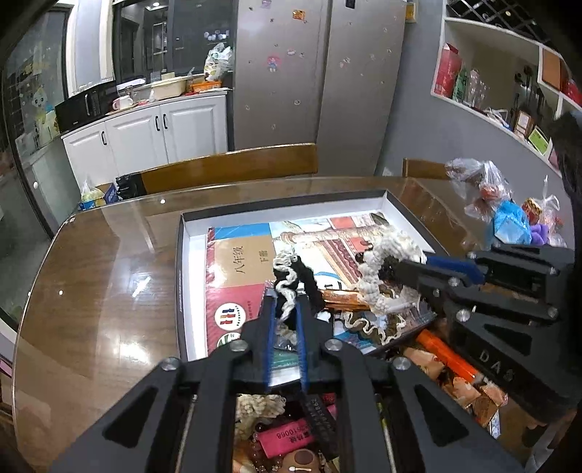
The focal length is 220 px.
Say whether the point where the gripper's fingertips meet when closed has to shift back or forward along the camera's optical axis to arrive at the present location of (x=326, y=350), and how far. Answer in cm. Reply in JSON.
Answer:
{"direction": "back", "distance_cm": 6.0}

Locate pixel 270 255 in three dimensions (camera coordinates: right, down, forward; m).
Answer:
(-0.017, 0.013, 0.255)

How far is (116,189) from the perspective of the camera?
1333 mm

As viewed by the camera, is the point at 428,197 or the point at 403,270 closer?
the point at 403,270

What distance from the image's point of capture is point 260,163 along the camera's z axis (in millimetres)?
467

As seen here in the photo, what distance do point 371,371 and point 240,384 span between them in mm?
44

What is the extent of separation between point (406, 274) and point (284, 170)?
15.90 inches

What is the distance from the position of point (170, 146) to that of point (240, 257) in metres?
1.436

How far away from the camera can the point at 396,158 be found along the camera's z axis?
1.182 meters

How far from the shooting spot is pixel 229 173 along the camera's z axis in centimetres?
46.1

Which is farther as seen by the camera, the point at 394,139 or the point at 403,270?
the point at 394,139

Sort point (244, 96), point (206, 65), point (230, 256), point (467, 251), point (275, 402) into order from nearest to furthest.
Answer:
point (275, 402)
point (230, 256)
point (467, 251)
point (244, 96)
point (206, 65)

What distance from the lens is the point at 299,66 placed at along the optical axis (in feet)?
2.671

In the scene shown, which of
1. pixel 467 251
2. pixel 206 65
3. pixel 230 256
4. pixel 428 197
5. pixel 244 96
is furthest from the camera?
pixel 206 65

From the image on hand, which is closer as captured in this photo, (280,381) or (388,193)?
(280,381)

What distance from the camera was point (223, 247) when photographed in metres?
0.258

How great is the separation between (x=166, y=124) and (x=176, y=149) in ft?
0.672

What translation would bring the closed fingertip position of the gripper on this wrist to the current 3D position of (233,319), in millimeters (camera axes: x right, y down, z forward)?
(-47, 35, 65)

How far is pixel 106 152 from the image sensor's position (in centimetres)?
111.4

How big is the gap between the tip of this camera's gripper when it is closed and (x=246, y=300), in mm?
92

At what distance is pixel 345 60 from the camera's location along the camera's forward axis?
31.77 inches

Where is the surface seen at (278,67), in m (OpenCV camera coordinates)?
(-0.031, -0.817, 0.799)

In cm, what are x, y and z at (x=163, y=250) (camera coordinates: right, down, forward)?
(-15.8, 0.9, 26.2)

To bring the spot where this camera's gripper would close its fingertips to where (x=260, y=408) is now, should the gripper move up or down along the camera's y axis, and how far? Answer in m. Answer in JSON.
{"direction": "down", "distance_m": 0.068}

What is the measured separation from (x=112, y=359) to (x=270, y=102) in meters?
1.120

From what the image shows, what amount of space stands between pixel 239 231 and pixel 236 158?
0.247 m

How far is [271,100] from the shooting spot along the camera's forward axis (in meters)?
0.922
